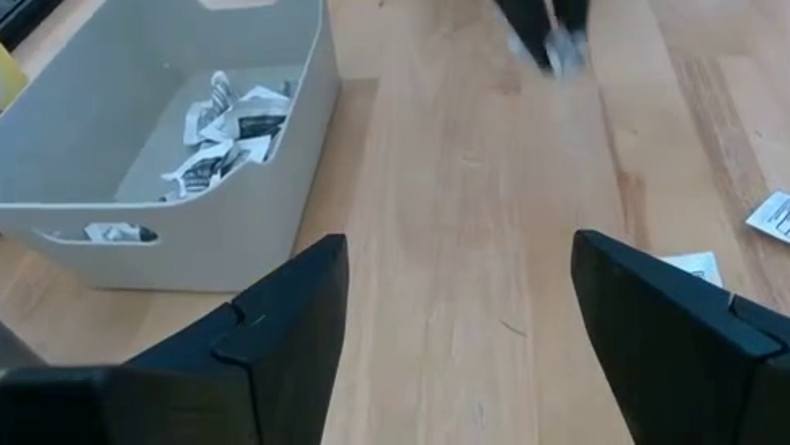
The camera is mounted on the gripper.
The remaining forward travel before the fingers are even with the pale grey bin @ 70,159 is 17 cm.
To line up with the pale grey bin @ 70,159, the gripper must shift left.
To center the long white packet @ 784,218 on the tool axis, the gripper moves 16 cm right and 5 cm down.
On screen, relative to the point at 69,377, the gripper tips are higher.
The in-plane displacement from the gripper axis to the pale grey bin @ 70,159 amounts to 20 cm left and 4 cm down.
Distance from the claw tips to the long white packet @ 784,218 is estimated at 21 cm.
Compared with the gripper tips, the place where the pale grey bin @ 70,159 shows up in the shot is higher.
